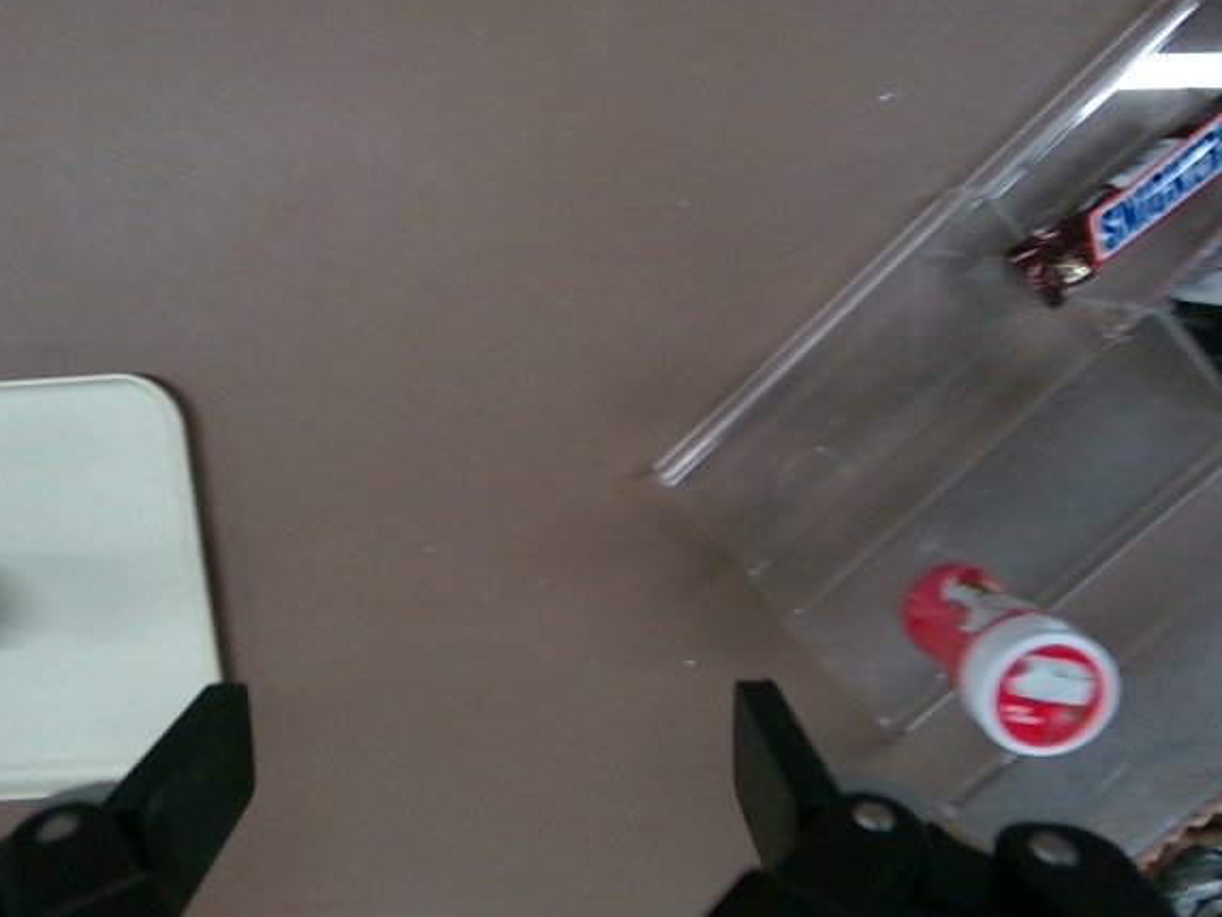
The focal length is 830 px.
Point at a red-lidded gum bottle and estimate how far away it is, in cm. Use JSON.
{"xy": [1009, 665], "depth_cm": 32.3}
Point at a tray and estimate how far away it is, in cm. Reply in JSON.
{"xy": [71, 511], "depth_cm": 49.5}
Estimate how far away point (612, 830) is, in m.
0.529
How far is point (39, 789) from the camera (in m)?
0.527
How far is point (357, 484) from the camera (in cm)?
49.1
